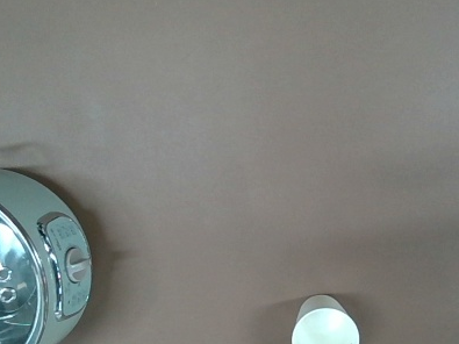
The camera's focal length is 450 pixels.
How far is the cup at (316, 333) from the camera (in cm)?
51.9
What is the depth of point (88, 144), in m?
0.575
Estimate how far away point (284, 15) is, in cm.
54.4
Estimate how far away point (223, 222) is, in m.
0.584
